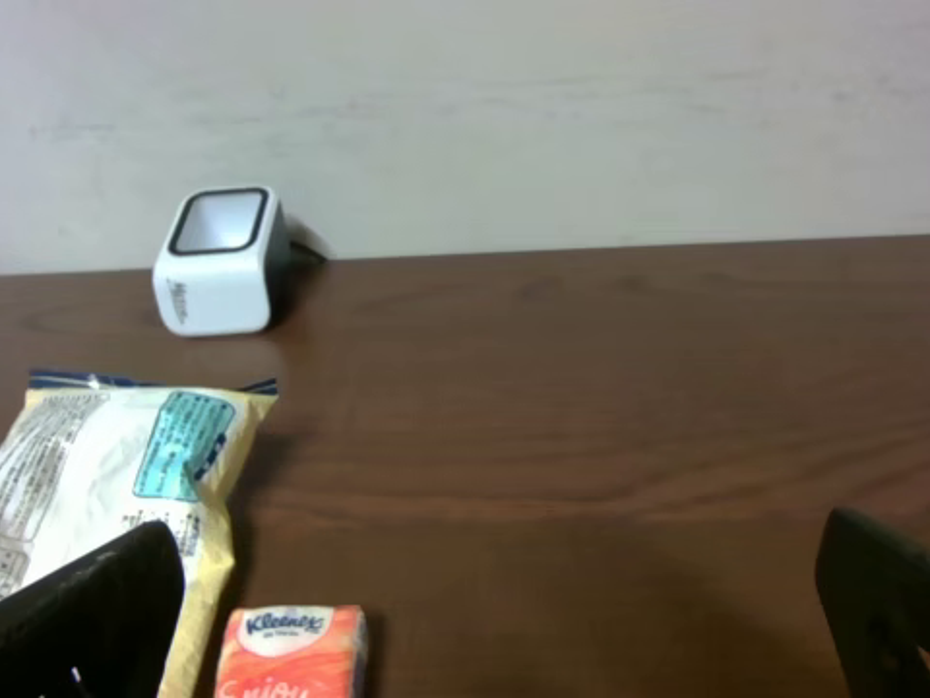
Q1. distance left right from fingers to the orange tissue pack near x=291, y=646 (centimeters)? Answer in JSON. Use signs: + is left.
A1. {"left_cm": 7.1}

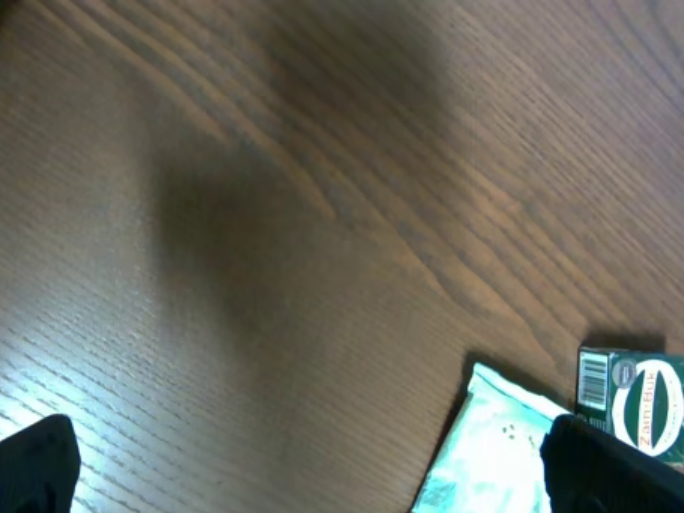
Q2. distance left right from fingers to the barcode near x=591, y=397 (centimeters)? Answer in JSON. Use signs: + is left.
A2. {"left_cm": -16.4}

